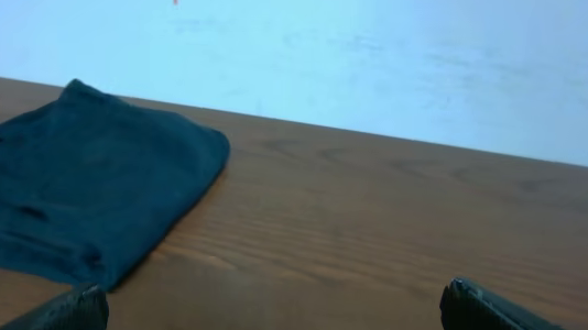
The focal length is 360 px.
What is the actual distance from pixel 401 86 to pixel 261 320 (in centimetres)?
44.4

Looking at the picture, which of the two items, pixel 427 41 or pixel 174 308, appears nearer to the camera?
pixel 174 308

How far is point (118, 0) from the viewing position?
53.4cm

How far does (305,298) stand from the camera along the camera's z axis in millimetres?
298

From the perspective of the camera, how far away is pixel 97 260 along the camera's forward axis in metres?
0.259

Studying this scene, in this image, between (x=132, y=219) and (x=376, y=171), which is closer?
(x=132, y=219)

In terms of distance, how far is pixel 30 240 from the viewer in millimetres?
266

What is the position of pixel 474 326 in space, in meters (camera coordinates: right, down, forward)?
(0.041, 0.037, 0.082)

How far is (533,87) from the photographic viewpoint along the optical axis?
0.582 meters

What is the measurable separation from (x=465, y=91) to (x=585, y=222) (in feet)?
0.804

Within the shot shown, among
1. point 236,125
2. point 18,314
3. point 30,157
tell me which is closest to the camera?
point 18,314

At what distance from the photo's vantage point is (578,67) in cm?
56.6

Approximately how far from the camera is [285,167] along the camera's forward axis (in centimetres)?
47.9

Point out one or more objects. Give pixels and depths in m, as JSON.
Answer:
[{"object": "pale wall", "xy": [362, 51], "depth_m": 0.561}]

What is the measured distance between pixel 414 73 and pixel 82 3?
1.734ft

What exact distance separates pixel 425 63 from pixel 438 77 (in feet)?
0.108

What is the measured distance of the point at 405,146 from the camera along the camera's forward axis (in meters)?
0.598

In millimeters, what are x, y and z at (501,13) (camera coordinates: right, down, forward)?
(297, -217, 530)
